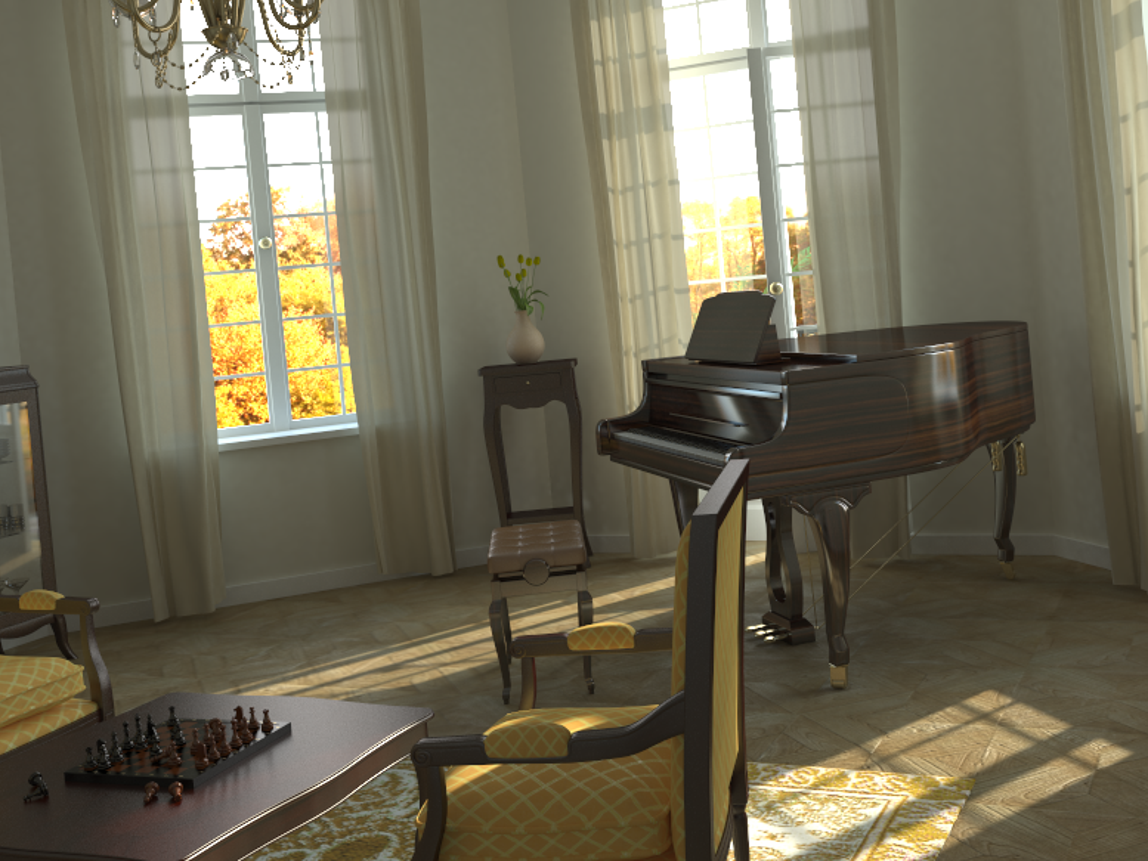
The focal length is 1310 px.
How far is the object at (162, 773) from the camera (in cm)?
310.1
